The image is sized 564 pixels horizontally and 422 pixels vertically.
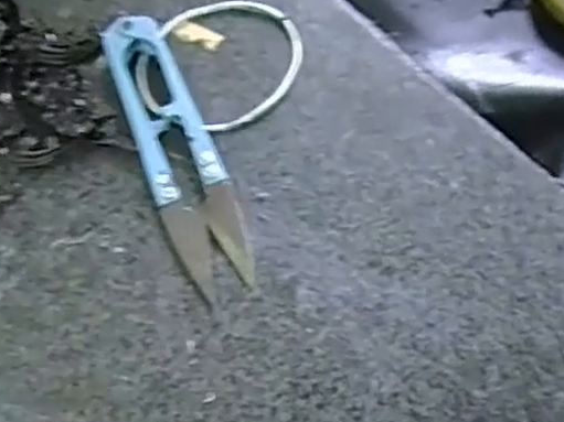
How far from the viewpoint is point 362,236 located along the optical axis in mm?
228

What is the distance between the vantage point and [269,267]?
0.225m

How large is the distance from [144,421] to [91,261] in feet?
0.173

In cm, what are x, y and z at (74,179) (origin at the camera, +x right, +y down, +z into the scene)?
(-6.7, -1.0, 24.3)

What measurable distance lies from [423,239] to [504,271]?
26mm

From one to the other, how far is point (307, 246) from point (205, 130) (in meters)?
0.051

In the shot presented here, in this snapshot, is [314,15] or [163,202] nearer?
[163,202]

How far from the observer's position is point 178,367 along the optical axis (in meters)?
0.215

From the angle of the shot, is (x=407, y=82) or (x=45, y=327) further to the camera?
(x=407, y=82)

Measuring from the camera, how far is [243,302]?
221mm

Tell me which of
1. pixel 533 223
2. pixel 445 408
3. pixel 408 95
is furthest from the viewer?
pixel 408 95

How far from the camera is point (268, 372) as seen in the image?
212 millimetres

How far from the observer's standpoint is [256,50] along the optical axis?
0.261 m

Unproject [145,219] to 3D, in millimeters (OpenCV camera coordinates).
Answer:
(-43, 3, 235)

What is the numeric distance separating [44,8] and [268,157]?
104 millimetres

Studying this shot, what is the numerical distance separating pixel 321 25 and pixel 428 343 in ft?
0.387

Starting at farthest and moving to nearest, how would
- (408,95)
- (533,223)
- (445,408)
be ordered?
(408,95), (533,223), (445,408)

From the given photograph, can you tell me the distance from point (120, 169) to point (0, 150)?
4.1 centimetres

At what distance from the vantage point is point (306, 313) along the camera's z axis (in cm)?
21.9

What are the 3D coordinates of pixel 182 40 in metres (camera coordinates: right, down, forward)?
(-0.035, -0.060, 0.264)

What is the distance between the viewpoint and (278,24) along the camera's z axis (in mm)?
263

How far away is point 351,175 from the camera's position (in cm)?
23.7

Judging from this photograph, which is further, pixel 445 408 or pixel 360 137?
pixel 360 137
